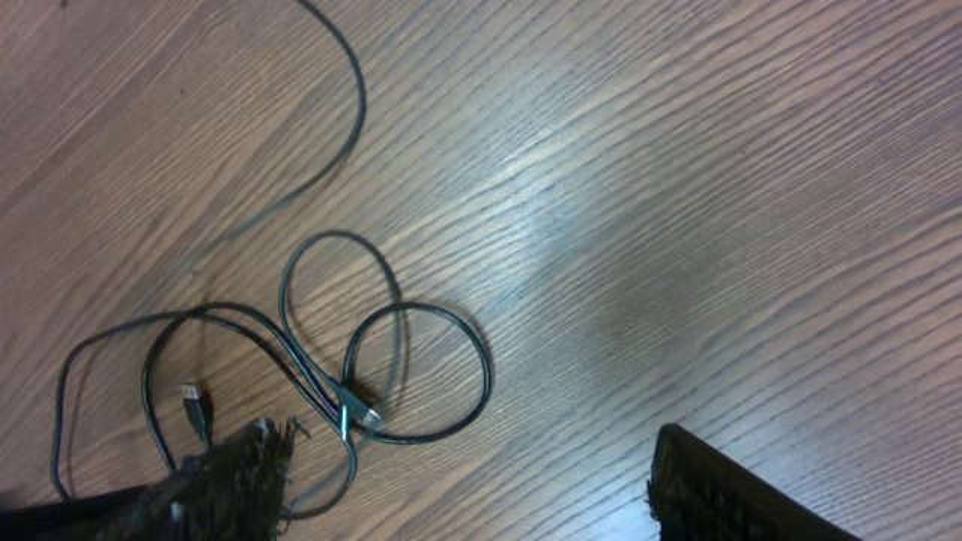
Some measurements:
What forward distance along the tool axis separates the fingertips from the small plug at column 199, row 406, in cm?
around 22.7 centimetres

